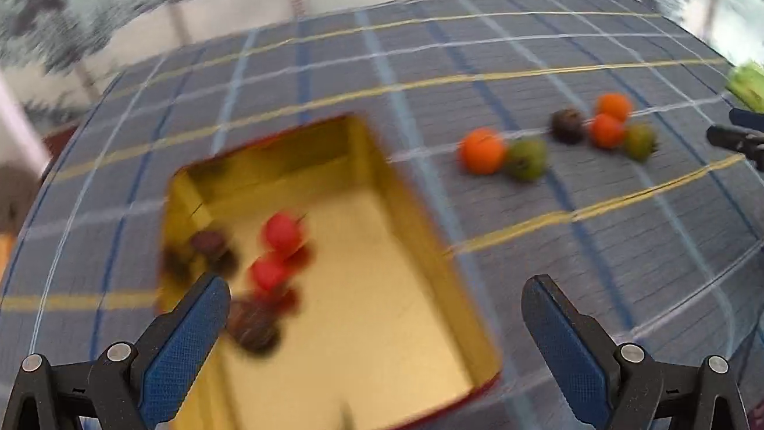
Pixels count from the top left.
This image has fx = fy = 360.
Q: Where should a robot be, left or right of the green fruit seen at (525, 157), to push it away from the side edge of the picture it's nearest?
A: right
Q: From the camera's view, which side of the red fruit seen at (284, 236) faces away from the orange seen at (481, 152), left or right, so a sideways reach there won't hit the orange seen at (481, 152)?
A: left
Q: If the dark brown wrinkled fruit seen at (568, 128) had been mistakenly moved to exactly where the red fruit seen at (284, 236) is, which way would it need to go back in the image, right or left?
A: right
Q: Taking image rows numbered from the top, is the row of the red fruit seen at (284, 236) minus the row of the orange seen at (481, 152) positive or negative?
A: positive
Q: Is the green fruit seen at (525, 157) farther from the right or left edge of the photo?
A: left
